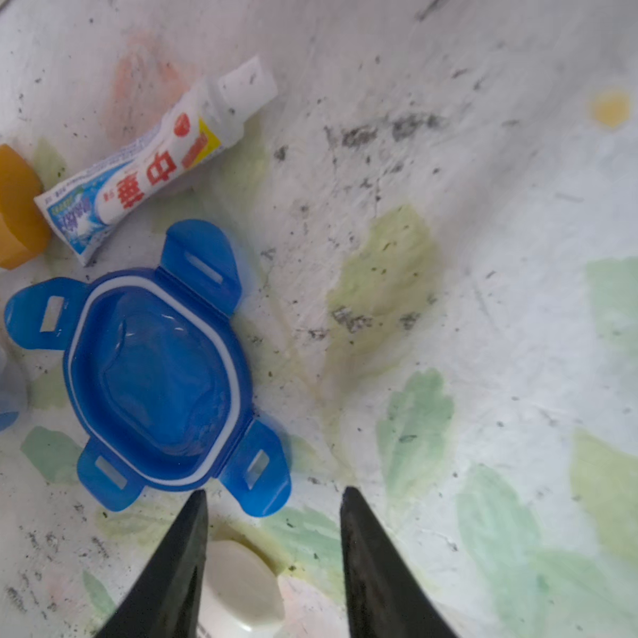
1. Straight-line distance, gripper fingertips to the blue lid @ 156,373?
73 mm
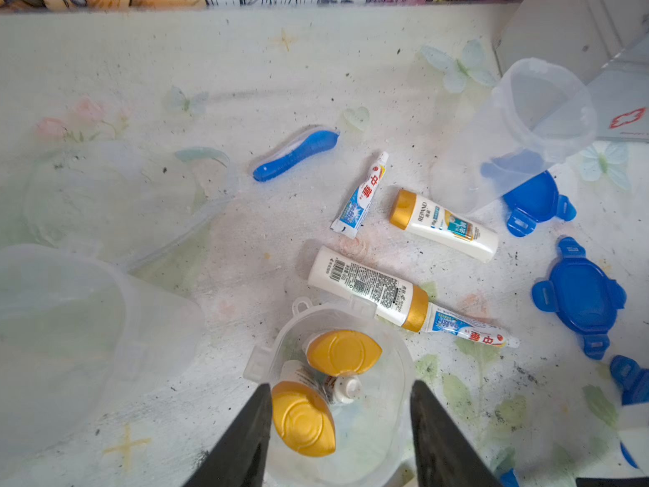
2. Straight-line distance, gripper fingertips to the toothpaste tube @ 349,220?
210 mm
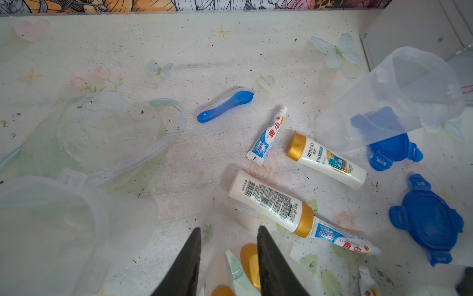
3. Straight-line distance, gripper fingertips to the blue lid @ 424,216?
343 mm
